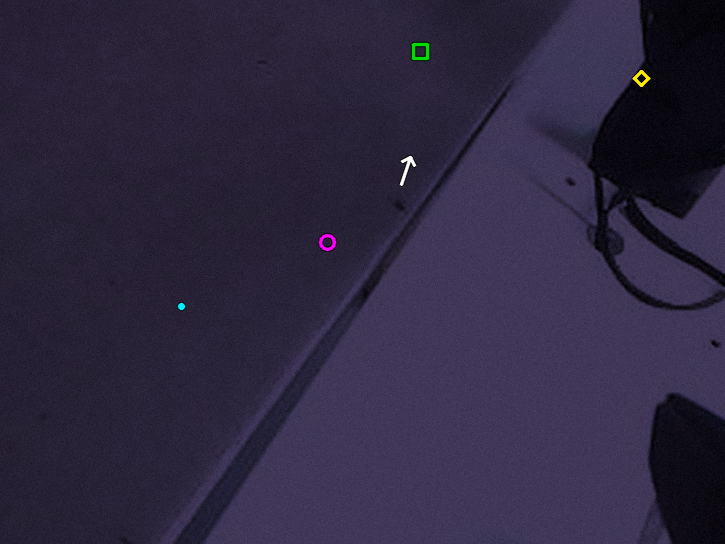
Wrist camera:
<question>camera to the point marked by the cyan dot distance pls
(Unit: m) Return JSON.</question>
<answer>{"value_m": 0.507}</answer>
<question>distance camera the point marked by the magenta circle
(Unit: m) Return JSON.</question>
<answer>{"value_m": 0.555}</answer>
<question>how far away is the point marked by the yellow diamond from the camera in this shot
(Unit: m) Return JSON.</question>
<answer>{"value_m": 0.594}</answer>
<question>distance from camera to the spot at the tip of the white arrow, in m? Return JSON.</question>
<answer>{"value_m": 0.605}</answer>
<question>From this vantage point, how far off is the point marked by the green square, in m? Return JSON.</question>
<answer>{"value_m": 0.659}</answer>
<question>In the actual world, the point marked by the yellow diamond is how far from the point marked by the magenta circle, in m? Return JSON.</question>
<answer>{"value_m": 0.173}</answer>
